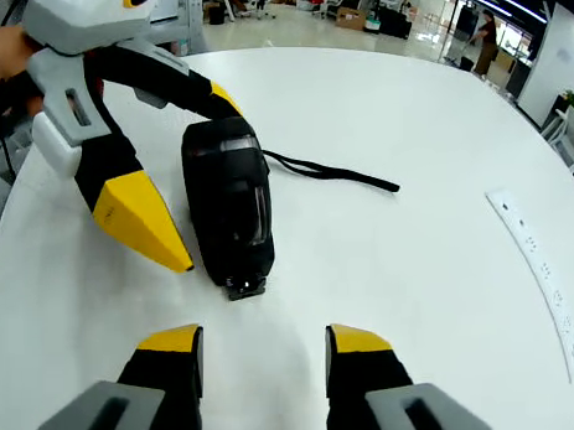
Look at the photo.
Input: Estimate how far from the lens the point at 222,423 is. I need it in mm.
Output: 113 mm.
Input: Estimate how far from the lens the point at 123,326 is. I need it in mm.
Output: 138 mm.
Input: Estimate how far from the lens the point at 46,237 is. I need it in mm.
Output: 162 mm.
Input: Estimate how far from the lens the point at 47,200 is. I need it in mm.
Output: 185 mm.
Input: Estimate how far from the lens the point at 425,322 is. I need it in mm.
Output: 163 mm.
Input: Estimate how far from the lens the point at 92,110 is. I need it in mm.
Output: 80 mm.
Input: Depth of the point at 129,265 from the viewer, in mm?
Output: 164 mm.
